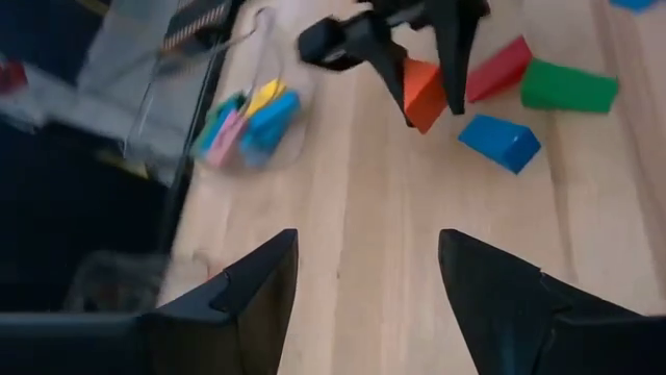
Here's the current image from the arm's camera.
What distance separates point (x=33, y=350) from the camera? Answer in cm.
3.7 cm
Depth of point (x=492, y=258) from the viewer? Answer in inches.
3.2 in
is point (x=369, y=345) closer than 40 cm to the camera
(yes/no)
yes
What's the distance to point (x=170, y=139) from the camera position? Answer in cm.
54.2 cm
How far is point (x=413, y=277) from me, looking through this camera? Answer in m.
0.293 m
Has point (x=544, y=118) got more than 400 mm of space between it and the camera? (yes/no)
no
